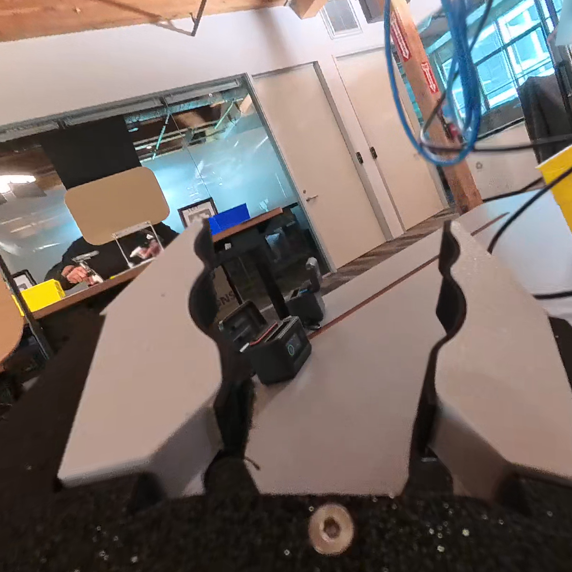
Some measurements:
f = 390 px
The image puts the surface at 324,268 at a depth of 4.6 m.
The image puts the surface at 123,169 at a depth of 1.6 m.
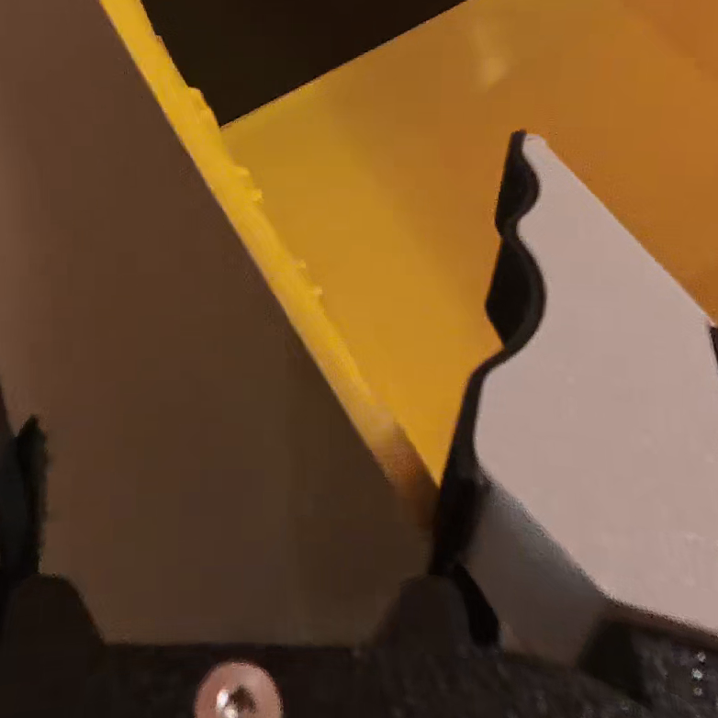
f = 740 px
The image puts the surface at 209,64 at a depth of 0.2 m.
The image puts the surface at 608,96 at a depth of 0.2 m.
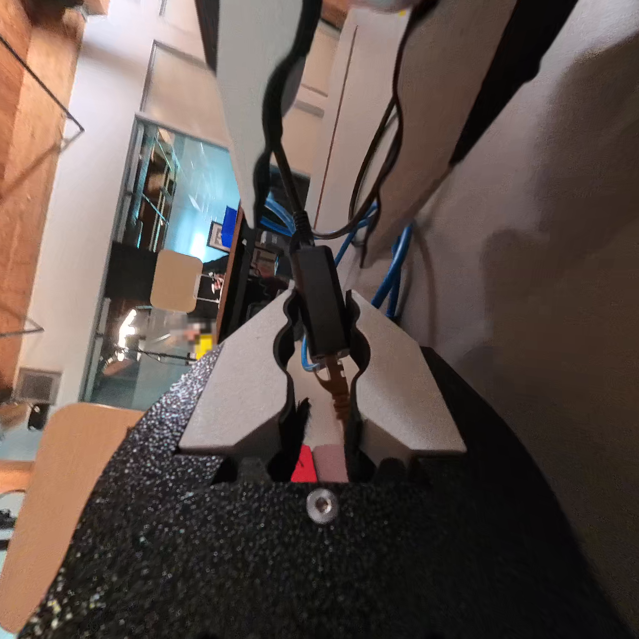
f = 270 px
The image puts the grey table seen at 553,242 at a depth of 0.1 m.
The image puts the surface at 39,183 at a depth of 3.0 m.
